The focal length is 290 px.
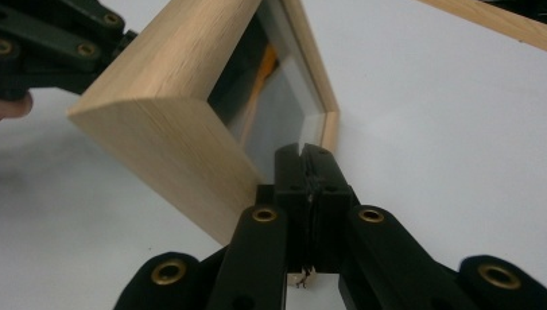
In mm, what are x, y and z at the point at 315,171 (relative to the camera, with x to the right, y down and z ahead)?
(13, 5, 88)

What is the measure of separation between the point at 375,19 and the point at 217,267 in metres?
0.32

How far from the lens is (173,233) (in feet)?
0.56

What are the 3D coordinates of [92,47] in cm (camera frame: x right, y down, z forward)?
(-6.6, -3.9, 10.5)

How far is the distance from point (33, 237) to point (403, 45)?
32.6cm

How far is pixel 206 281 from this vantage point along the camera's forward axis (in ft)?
0.20

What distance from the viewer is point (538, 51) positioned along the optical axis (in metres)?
0.27

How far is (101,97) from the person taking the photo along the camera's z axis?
0.07 meters

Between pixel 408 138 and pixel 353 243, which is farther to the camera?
pixel 408 138

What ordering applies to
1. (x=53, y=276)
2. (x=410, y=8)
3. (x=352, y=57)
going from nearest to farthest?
1. (x=53, y=276)
2. (x=352, y=57)
3. (x=410, y=8)

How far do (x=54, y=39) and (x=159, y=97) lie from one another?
0.201 ft

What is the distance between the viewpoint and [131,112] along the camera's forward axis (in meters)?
0.07

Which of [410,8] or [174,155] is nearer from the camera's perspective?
[174,155]

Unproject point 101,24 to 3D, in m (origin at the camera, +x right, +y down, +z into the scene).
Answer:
(-0.068, -0.052, 0.115)

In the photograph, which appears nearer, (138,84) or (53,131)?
(138,84)

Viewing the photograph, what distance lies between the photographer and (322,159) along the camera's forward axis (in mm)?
97

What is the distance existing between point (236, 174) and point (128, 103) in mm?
32

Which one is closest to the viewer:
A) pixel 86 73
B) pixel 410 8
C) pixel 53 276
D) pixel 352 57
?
pixel 86 73

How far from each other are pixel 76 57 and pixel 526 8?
182.1 cm

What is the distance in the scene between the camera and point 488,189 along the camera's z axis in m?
0.18

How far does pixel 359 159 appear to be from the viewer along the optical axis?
0.653ft

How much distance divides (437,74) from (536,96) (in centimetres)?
7.4

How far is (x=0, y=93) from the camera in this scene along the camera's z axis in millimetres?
97
